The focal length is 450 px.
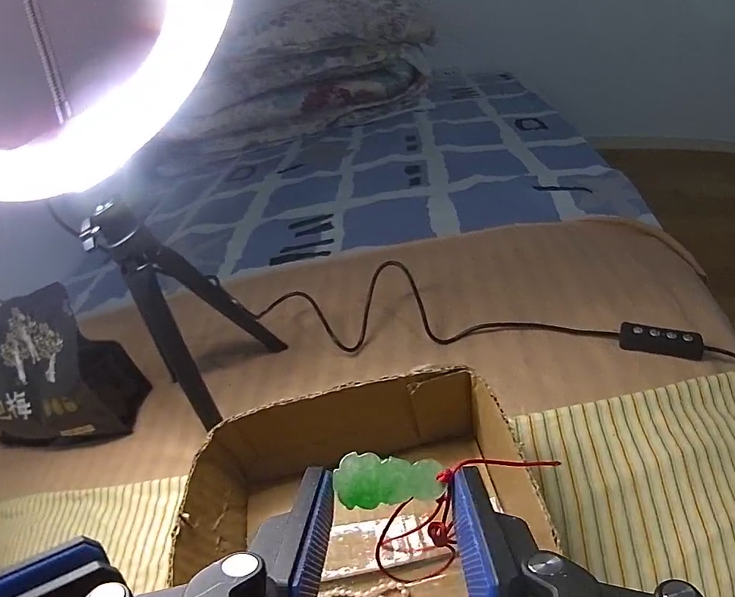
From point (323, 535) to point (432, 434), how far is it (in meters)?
0.182

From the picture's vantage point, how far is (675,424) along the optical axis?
23.2 cm

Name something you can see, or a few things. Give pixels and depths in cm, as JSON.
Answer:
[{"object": "green pendant", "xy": [383, 480], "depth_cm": 12.3}, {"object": "box", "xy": [496, 418], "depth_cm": 21.5}]

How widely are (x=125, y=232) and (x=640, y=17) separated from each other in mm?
1616

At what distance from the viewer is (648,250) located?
0.391 meters

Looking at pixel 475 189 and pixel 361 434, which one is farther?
pixel 475 189

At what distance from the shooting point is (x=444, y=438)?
0.269 m

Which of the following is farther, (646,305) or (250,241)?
(250,241)

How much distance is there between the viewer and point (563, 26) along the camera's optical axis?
1.169 metres

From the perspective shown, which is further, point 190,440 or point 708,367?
point 190,440

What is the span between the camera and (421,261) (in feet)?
1.484

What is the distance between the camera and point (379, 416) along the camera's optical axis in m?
0.257

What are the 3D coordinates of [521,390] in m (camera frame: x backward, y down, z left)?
(-0.295, 0.062, -0.107)

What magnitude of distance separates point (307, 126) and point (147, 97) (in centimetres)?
83.0

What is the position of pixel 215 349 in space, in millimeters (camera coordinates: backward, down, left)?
(-423, 46, 149)

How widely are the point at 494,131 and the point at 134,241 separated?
2.284ft

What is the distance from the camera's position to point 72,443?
366 mm

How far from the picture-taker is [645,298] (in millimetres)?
338
